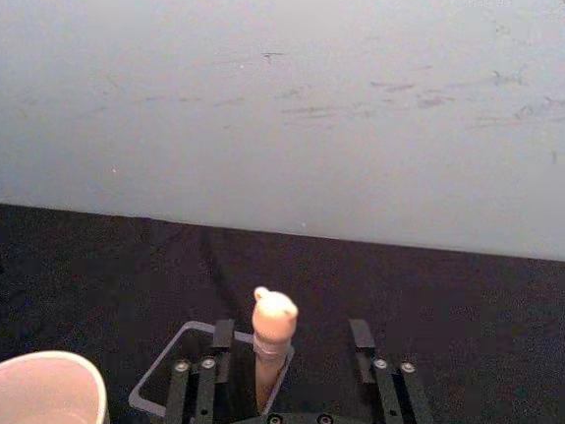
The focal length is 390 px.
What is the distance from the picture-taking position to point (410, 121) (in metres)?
0.39

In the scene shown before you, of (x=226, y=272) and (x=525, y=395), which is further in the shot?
(x=226, y=272)

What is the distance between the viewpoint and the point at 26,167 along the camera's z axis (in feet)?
2.09

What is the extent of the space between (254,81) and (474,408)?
359 mm

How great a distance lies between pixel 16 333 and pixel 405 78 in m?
0.47

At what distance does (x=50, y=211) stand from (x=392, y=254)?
568 mm

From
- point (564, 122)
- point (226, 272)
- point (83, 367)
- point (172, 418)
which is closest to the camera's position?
point (172, 418)

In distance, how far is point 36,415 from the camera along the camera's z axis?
27.6cm

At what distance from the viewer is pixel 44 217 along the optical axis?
632 mm

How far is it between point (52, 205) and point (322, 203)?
0.49 meters

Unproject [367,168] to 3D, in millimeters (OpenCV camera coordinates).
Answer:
(94, -48, 429)

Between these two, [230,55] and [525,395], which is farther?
[230,55]

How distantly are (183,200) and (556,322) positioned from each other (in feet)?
1.46

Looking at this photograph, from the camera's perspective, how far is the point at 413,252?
1.422 feet

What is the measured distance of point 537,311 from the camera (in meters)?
0.34

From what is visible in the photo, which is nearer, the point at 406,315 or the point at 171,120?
the point at 406,315

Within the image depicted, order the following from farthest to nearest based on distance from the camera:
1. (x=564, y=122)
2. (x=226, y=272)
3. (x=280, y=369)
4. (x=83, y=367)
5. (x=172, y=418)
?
1. (x=226, y=272)
2. (x=564, y=122)
3. (x=83, y=367)
4. (x=280, y=369)
5. (x=172, y=418)

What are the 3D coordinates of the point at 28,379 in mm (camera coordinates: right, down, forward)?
(-182, 120, 271)

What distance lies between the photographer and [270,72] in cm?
41.1

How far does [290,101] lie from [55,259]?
1.241 feet

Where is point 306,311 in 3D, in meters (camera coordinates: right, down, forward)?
(0.023, 0.096, 0.375)

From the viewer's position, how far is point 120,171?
22.21 inches

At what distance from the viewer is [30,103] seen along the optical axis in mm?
558
